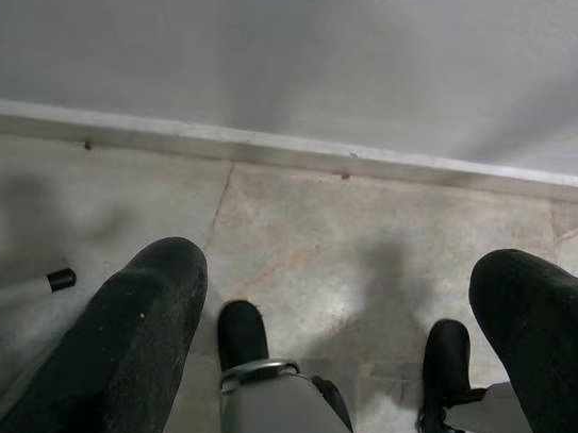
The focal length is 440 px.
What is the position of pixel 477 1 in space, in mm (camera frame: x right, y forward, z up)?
(126, 285, 143)

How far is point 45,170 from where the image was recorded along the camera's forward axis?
620 mm

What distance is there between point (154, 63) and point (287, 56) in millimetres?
124

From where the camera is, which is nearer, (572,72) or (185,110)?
(572,72)

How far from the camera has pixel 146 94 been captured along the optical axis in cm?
46.6

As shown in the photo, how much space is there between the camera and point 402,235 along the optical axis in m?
0.686

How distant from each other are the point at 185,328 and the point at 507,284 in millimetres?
67

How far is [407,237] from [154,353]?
651 mm

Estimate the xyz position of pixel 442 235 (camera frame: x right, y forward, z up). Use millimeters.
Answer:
(249, 694, -32)

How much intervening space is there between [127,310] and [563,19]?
34.9 centimetres

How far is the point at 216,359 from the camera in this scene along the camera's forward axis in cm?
62.8

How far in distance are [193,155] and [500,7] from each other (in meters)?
0.442

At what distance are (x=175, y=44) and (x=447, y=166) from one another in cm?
40.4

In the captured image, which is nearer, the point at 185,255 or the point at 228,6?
the point at 185,255

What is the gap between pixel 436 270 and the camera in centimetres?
68.5

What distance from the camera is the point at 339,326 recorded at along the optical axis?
0.653 m

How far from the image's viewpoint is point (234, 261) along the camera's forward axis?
25.56 inches

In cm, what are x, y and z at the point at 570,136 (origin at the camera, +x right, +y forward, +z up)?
(32.8, 49.0, 9.3)

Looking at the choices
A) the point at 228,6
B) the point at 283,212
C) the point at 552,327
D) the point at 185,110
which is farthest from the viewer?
the point at 283,212

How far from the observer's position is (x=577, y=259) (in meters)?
0.723

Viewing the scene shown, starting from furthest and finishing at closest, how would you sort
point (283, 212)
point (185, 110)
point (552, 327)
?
point (283, 212), point (185, 110), point (552, 327)

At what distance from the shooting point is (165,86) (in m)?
0.444

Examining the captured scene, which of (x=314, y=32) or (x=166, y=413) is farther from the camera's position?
(x=314, y=32)
